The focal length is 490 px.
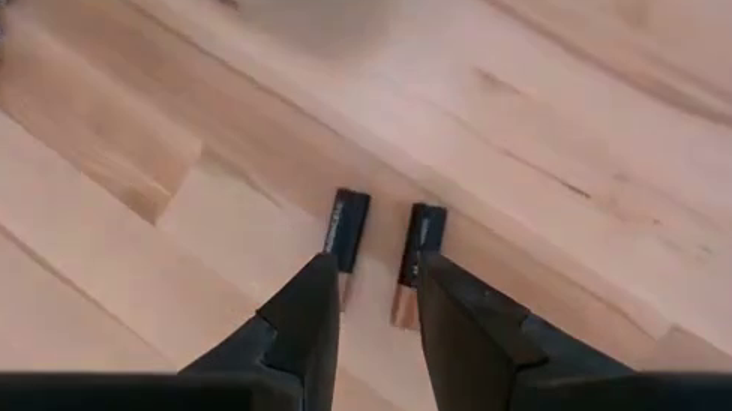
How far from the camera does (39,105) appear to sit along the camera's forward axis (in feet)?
0.709

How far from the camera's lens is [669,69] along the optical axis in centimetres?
19.1

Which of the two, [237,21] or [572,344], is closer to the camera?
[572,344]

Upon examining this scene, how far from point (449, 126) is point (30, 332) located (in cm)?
21.0

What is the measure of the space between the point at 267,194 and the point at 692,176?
0.164 metres

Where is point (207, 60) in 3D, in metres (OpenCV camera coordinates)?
(-0.071, -0.065, 0.209)

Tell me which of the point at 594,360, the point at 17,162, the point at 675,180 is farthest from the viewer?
the point at 17,162

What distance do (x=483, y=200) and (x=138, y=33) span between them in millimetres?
170

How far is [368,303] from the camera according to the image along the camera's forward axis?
19.8 centimetres

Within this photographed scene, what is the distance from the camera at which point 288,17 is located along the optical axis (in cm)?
20.6

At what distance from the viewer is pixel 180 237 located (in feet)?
0.679

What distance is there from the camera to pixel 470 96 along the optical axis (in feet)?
0.649

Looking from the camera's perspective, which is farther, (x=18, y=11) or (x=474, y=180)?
(x=18, y=11)

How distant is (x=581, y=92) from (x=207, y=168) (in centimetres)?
15.6

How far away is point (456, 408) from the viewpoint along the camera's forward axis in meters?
0.083

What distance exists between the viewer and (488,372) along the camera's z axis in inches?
2.74

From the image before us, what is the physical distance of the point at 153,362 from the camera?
20.6cm

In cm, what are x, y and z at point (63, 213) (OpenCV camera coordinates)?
(-14.0, 0.4, 21.3)

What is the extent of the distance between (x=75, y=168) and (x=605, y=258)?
0.751ft

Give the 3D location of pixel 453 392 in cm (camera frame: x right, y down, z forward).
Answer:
(1.5, 3.2, 8.4)

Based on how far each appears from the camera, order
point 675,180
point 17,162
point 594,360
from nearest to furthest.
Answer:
point 594,360, point 675,180, point 17,162

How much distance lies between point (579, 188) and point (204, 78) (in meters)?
0.162

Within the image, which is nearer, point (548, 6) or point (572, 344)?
point (572, 344)
